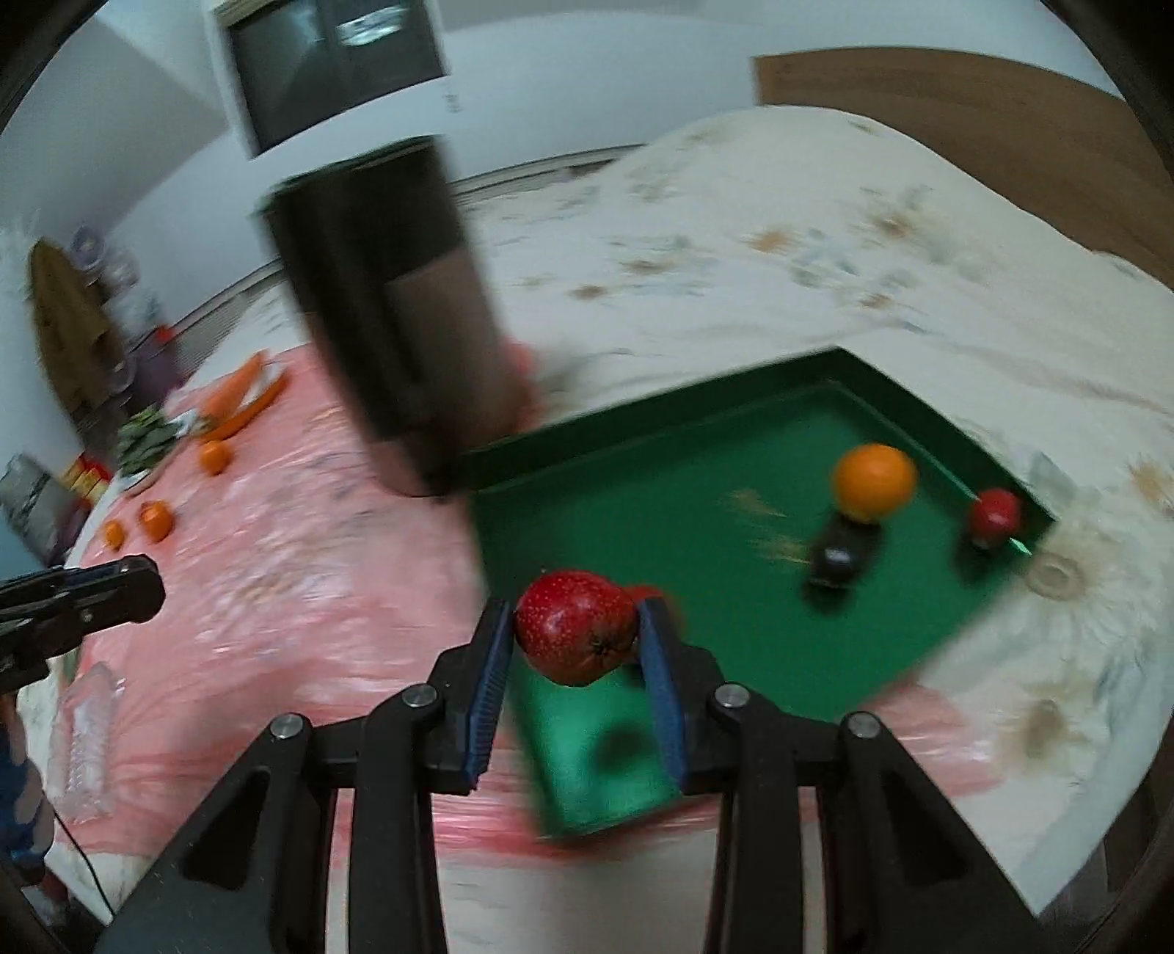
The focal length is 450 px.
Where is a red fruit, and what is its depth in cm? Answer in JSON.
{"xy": [573, 632], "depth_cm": 10.9}
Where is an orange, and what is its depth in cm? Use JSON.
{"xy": [875, 481], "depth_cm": 18.7}
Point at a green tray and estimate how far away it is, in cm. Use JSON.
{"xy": [661, 514], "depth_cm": 24.8}
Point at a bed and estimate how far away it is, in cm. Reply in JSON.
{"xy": [808, 243], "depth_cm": 47.3}
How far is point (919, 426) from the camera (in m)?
0.240
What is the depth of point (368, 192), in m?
0.176
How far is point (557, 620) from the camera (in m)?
0.111
